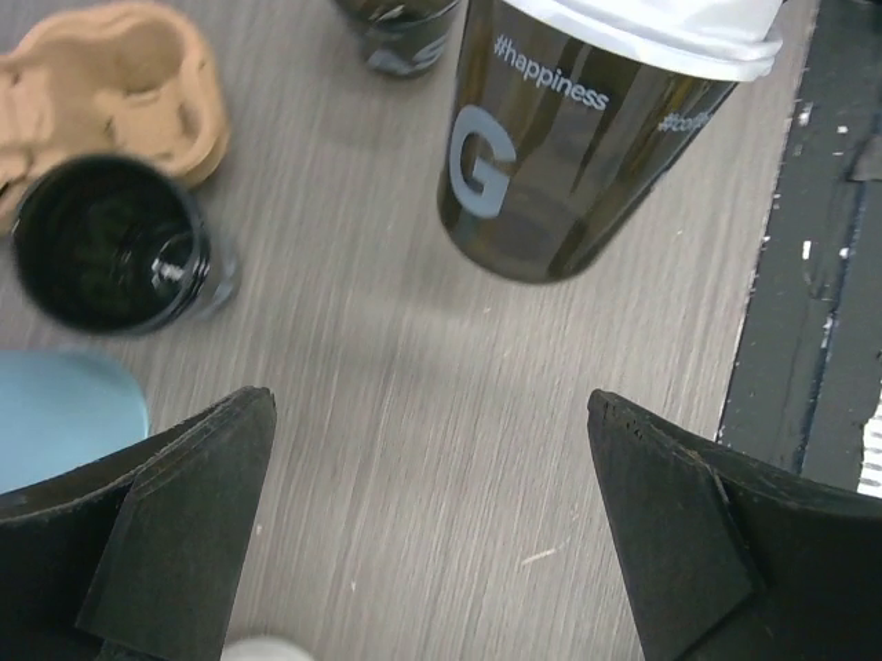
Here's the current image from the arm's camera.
### To pick up the lidless black cup near [117, 255], how wide is it across?
1: 45 millimetres 2: 89 millimetres
2

